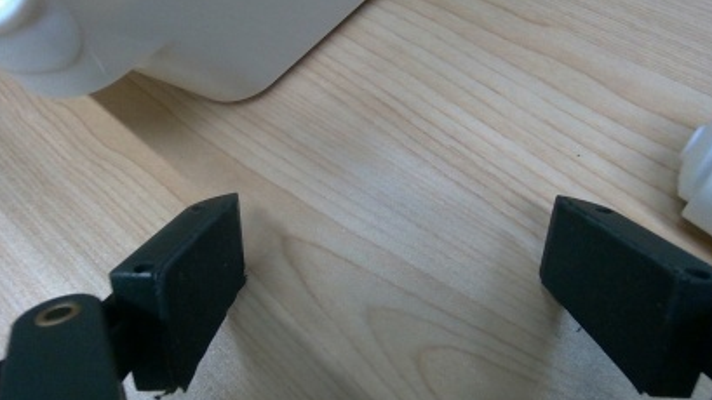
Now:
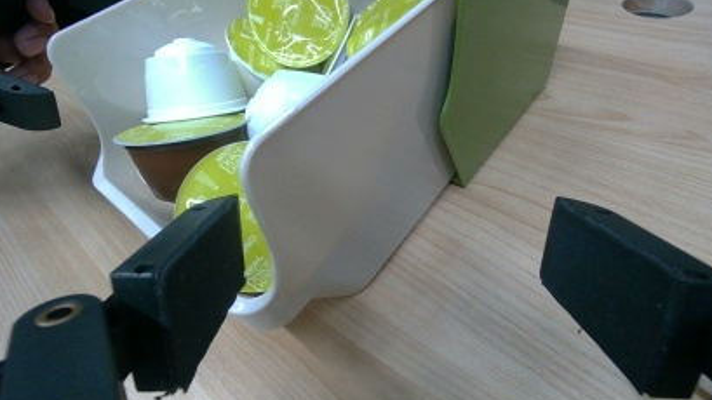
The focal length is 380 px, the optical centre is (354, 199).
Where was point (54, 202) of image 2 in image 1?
out of view
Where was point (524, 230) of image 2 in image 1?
[489, 39]
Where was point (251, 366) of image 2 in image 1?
[85, 187]
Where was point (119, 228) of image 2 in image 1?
out of view
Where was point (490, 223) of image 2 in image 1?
[445, 28]
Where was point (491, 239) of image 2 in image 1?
[445, 47]
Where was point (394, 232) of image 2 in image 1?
[308, 10]
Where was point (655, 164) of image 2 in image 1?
out of view
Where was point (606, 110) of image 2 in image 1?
out of view
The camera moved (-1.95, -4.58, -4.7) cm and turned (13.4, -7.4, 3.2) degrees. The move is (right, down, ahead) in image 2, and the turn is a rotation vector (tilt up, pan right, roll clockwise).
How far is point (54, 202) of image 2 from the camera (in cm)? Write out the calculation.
Match in image 1: out of view, so can't triangulate
Depth by eye ≈ 26.0 cm
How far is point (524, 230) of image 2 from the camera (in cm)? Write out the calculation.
Match in image 1: (489, 39)
Lens distortion: small
With the camera's turn undone = (489, 39) rotated by (-13.4, 7.4, -3.2) degrees = (529, 122)
Disparity in y = 122 − 230 = -108 px
Pixels from centre = 122 − 199 = -77 px
Depth = (focal length × move down − pixels from centre × move ahead) ÷ disparity = (380 × (-4.58) − (-77) × (-4.7)) ÷ (-108) = (-1740.4 − 361.9) ÷ (-108) = -2102.3 ÷ (-108) = 19.5 cm
